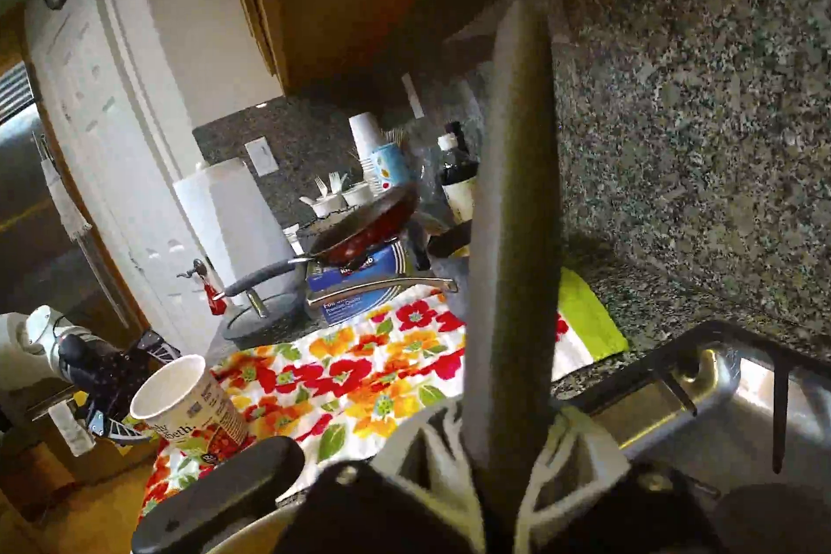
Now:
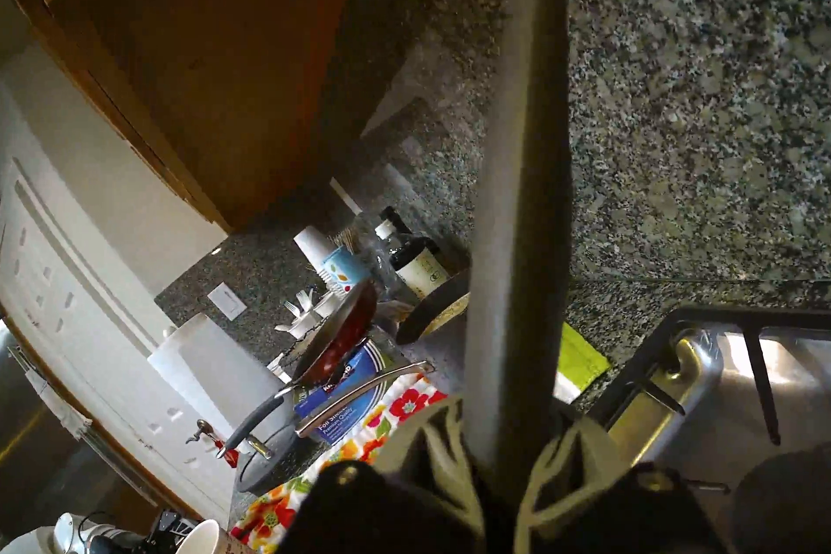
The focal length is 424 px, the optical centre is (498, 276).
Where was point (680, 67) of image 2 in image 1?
[820, 97]
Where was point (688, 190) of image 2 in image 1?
[772, 215]
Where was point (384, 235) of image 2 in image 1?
[445, 147]
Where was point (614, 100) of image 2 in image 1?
[741, 101]
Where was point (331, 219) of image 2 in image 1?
[385, 114]
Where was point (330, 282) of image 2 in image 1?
[369, 173]
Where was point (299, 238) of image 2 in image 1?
[353, 121]
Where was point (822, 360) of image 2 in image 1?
out of view
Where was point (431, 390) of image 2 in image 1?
[443, 309]
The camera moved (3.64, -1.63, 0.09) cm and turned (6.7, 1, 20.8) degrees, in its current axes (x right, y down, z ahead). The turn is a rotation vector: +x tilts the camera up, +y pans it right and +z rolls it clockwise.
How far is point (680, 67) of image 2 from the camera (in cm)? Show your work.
Match in image 1: (820, 97)
Lens distortion: too large to triangulate
Estimated depth: about 26.8 cm
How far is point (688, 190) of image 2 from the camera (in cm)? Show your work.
Match in image 1: (772, 215)
Lens distortion: too large to triangulate
Estimated depth: about 33.6 cm
